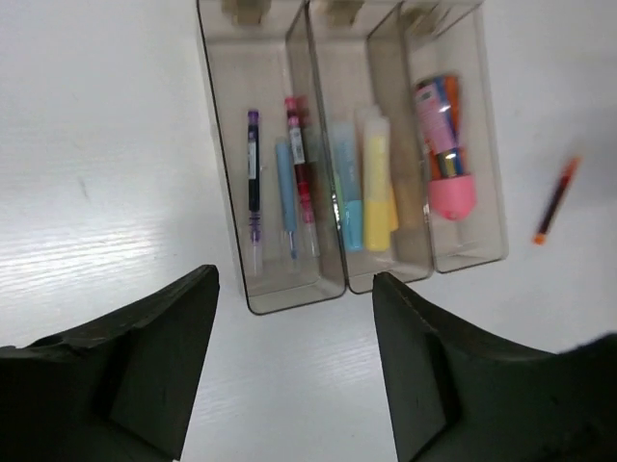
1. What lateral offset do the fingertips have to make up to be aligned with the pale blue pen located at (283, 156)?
0.7 inches to the left, roughly.
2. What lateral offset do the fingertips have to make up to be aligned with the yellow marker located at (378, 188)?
2.6 inches to the right, roughly.
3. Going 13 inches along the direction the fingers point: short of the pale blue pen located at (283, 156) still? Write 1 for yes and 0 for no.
0
